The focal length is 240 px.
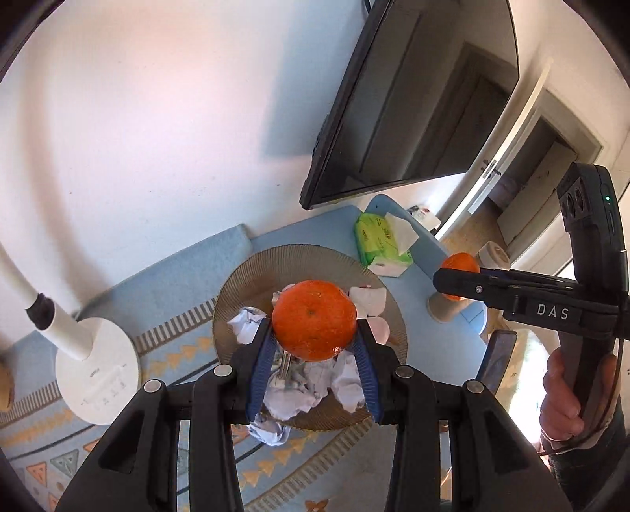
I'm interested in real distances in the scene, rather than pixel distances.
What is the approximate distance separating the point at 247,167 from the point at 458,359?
0.53m

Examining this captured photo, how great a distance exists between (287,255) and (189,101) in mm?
253

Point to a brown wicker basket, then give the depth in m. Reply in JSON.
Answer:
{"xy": [299, 260], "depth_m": 0.375}

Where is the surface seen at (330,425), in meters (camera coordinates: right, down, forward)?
(0.020, 0.183, 0.229)

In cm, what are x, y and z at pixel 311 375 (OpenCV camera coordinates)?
(-0.2, 13.5, 27.1)

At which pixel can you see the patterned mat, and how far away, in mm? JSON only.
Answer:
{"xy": [189, 347], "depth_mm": 291}

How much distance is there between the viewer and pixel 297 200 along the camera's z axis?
45.4cm

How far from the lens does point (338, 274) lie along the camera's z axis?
1.274ft

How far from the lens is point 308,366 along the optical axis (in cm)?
28.2

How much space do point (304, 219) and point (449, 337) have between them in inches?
16.19

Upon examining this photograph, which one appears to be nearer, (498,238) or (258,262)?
(258,262)

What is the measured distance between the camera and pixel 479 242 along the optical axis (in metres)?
2.53

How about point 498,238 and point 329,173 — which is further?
point 498,238

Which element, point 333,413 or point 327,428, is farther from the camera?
point 333,413

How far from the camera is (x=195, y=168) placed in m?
0.25

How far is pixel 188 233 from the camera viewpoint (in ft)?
1.07

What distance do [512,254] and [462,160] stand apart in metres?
3.28

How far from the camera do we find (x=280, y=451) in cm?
24.2

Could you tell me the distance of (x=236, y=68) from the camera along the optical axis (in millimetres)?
182
